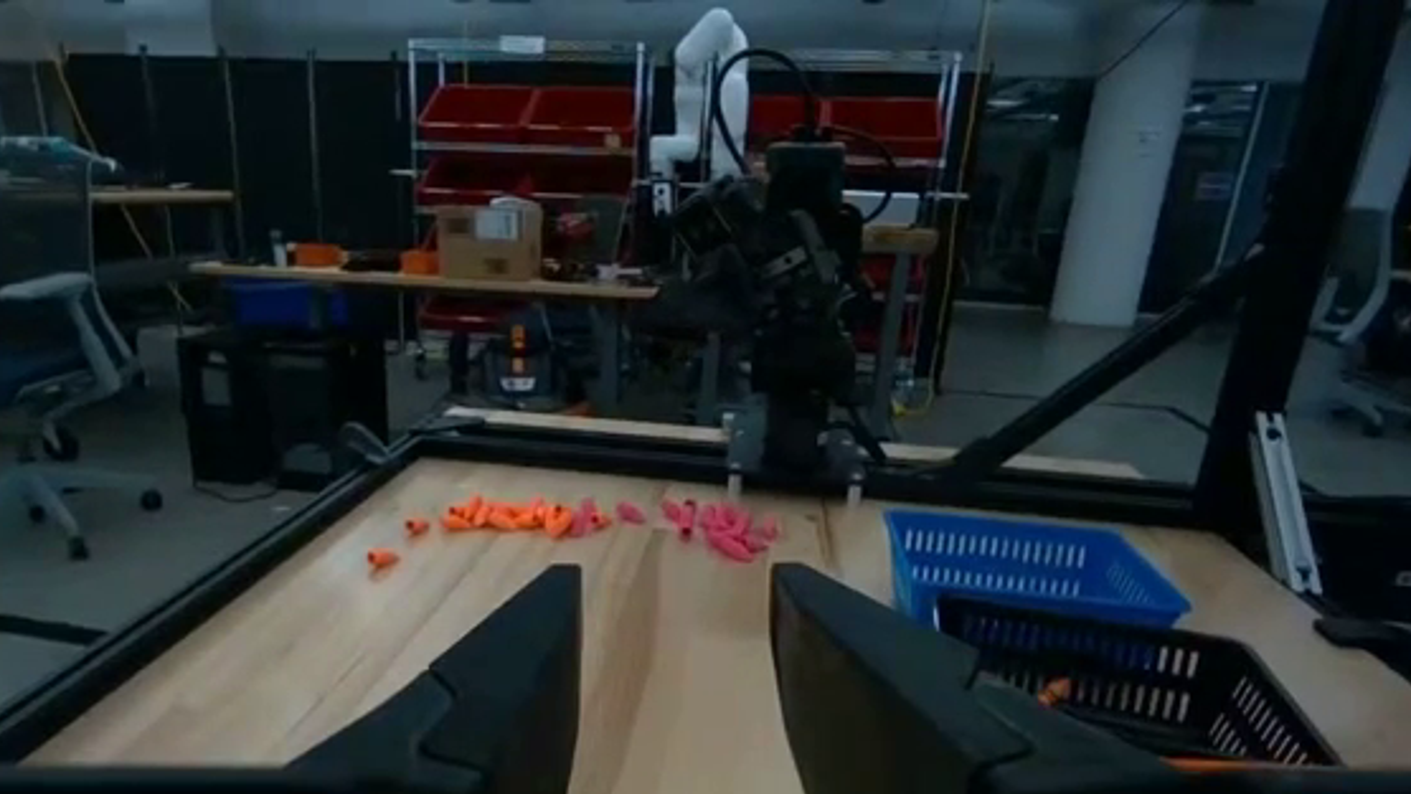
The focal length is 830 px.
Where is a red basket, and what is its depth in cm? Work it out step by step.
Pixel: (473, 112)
Endpoints: (422, 112), (524, 112)
Span in the image = 524 - 422 = 102 px
Real span ≈ 46.7 cm
Depth = focal length · real span / span in the image = 830 · 46.7 / 102 = 380.0 cm
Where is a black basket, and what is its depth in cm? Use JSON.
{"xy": [1178, 688], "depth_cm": 43.1}
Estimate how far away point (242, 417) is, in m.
2.976
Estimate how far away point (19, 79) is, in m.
4.632
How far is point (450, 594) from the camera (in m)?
0.549
